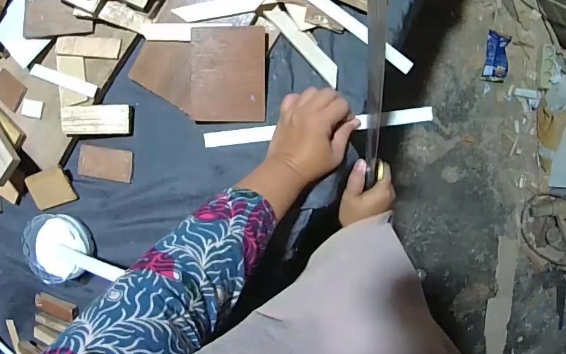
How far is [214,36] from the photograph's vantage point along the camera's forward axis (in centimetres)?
43.8

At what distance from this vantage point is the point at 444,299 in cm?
117.0

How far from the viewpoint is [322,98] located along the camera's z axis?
429mm

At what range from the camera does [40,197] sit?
48.4 centimetres

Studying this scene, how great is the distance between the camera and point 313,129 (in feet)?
1.380

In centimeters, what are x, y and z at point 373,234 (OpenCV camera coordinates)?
(11.2, 7.4, 48.6)

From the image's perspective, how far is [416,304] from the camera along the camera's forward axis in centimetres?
39.7

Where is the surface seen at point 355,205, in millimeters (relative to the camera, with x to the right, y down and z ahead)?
(90, 37, 493)

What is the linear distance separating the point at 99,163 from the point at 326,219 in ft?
0.993

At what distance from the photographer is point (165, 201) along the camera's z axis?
46.7 centimetres

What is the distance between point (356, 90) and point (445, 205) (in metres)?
0.846

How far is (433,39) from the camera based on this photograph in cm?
117.2

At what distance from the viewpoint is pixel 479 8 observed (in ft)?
3.760

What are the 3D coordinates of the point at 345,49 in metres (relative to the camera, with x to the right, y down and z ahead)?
(0.077, -0.153, 0.460)

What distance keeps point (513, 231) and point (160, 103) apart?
3.807ft

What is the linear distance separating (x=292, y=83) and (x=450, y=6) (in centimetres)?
99.1
